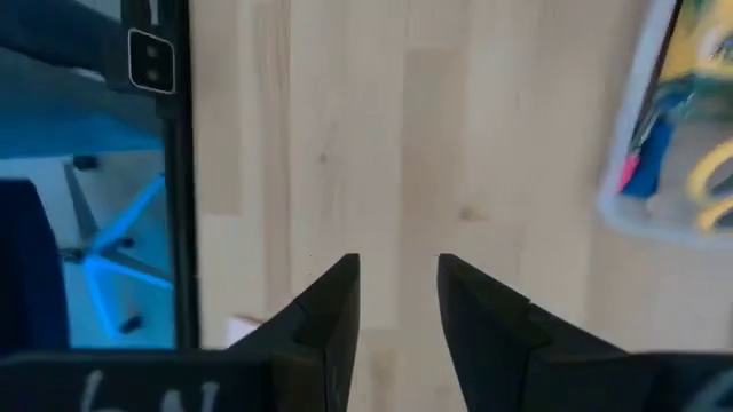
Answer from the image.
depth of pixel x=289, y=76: 303 millimeters
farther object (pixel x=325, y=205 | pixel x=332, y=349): pixel x=325, y=205
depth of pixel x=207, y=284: 348 millimeters
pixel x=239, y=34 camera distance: 307 millimeters
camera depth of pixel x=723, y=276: 258 millimeters
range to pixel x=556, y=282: 282 millimeters
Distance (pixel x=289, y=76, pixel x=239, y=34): 55 millimeters
